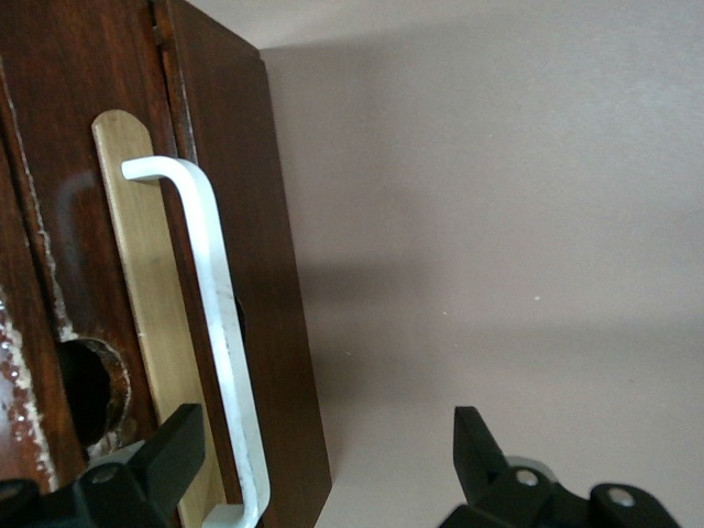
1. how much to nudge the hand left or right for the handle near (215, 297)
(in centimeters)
left: 4.4
